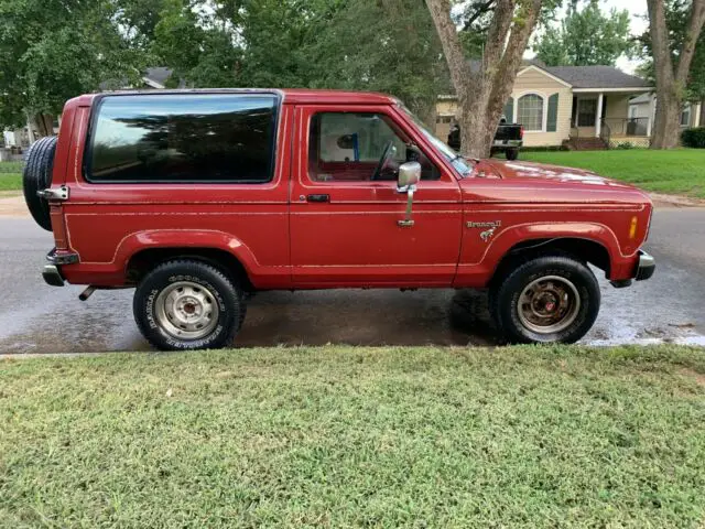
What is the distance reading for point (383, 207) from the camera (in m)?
4.36

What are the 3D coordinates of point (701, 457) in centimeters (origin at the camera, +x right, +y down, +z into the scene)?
(177, 98, 293)

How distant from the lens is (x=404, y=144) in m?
4.46

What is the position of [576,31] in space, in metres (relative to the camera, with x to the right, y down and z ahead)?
(24.60, -25.57, 63.22)

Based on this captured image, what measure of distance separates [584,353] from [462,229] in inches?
50.9

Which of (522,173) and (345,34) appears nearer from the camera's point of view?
(522,173)

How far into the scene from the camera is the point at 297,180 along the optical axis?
14.3 feet

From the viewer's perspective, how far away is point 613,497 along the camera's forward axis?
8.63 ft

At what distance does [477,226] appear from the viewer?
4410 mm

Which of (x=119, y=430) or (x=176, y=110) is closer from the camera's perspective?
(x=119, y=430)

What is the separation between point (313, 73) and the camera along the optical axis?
23.3 metres

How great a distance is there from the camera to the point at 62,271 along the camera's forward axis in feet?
14.7

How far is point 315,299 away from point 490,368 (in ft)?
9.01

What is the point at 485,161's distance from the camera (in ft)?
18.6

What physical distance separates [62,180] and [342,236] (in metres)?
2.14

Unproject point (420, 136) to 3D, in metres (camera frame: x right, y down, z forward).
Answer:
(0.51, -0.97, 4.36)

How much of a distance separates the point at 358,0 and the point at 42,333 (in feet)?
55.3

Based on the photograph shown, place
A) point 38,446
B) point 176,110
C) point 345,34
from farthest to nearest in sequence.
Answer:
point 345,34, point 176,110, point 38,446

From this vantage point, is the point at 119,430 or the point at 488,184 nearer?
the point at 119,430

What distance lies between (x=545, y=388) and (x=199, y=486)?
86.1 inches

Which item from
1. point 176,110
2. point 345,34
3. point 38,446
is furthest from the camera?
point 345,34

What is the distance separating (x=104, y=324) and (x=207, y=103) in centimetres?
254

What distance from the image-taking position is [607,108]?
36.2 meters
